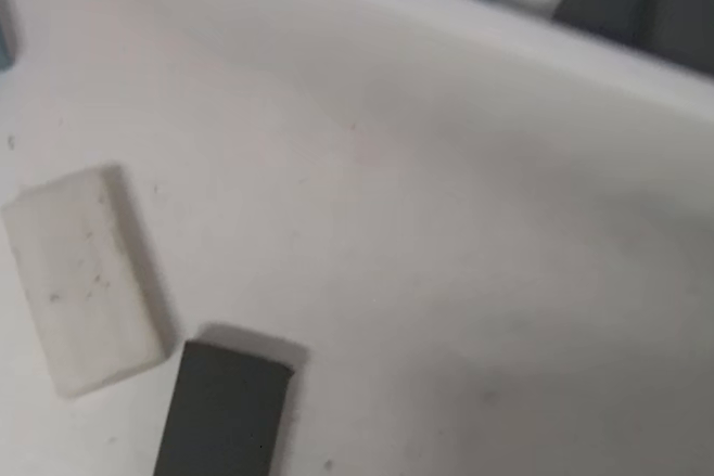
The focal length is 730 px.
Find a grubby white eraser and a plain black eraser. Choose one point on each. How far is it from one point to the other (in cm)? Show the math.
Grubby white eraser: pixel (93, 320), depth ≈ 16.5 cm
Plain black eraser: pixel (217, 451), depth ≈ 16.1 cm
Offset in the image plane ≈ 3.9 cm
Depth offset = 16.5 - 16.1 = 0.4 cm
Straight-line distance = sqrt(offset in the image plane^2 + depth offset^2) = sqrt(3.9^2 + 0.4^2) = 3.9 cm
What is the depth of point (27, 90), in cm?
18.5
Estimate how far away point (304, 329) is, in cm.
17.6
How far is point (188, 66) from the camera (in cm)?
18.7
